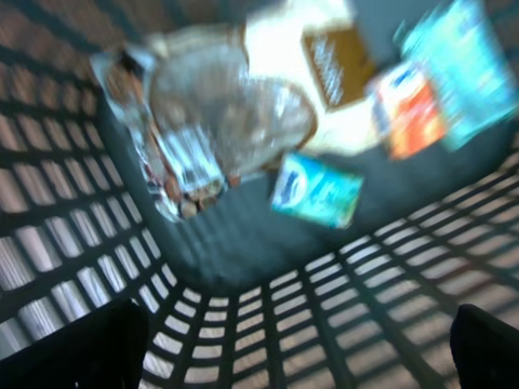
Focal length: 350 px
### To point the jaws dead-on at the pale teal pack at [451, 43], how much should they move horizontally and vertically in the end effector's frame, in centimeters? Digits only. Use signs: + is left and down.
(-13.9, -5.7)

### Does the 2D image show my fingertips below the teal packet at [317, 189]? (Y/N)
Y.

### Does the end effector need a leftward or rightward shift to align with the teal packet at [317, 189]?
right

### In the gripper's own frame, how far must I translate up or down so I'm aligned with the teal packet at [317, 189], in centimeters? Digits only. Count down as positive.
6.0

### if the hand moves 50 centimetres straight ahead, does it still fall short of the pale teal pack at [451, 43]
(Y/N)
N.

